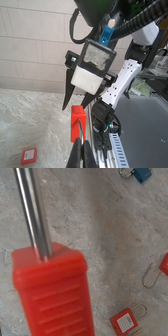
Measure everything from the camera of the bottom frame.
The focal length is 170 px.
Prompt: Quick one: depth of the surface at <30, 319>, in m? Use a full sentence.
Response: Relative to the camera, the surface at <30, 319> sits at a depth of 0.050 m.

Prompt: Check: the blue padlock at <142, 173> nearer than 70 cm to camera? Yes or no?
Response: Yes.

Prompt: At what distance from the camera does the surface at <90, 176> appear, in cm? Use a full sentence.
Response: From the viewpoint of this photo, the surface at <90, 176> is 43.0 cm away.

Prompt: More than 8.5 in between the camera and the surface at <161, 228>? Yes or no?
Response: Yes.

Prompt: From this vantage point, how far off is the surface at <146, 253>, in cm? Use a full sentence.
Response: The surface at <146, 253> lies at roughly 41.1 cm from the camera.

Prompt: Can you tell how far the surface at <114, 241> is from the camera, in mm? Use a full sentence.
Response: The camera sees the surface at <114, 241> at a depth of 398 mm.

